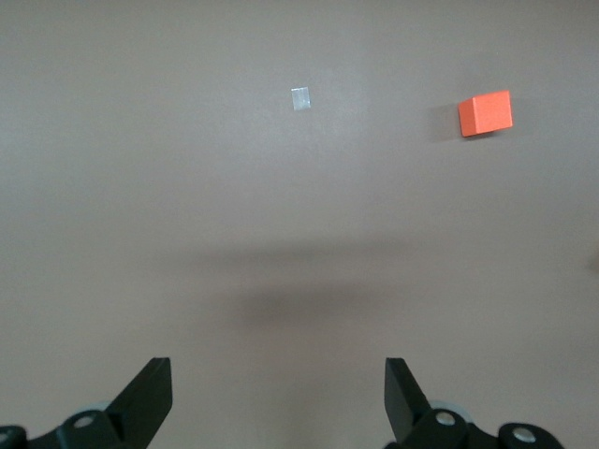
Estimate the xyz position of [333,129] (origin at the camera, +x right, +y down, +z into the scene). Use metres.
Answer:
(0.046, -0.145, 0.530)

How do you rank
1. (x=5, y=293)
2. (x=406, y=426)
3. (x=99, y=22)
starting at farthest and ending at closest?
(x=5, y=293)
(x=99, y=22)
(x=406, y=426)

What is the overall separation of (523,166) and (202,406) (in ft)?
2.083

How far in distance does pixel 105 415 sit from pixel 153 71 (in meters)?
0.522

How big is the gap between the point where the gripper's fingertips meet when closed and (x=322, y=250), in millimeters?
397

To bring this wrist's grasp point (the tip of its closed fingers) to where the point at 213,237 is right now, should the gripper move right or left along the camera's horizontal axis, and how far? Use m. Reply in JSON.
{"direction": "left", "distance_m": 0.125}

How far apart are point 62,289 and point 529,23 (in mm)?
801

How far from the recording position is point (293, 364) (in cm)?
58.9

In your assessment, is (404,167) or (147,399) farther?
(404,167)

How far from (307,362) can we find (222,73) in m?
0.462

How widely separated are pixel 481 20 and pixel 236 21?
0.345 metres

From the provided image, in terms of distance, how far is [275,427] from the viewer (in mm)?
608

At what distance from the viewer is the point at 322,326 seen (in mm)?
579

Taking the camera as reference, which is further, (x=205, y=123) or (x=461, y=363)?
(x=461, y=363)

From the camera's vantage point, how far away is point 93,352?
586 millimetres

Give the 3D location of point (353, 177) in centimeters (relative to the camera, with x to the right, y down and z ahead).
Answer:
(7.6, -7.6, 54.1)

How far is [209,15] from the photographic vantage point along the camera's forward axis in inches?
19.86

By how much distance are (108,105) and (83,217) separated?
17.3cm

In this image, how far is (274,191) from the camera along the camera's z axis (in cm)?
54.4

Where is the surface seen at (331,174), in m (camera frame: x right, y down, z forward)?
(0.044, -0.081, 0.540)

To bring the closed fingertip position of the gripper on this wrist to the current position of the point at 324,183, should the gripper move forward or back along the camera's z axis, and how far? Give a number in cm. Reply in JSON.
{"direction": "forward", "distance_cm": 37.8}

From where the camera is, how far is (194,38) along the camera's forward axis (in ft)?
1.671

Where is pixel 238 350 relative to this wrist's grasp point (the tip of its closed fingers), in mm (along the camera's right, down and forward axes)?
(-94, 135, 421)

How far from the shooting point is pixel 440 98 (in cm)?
52.3

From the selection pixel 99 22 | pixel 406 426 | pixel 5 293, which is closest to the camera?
pixel 406 426

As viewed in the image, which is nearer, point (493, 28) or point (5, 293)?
point (493, 28)

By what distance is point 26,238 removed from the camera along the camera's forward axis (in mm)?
556
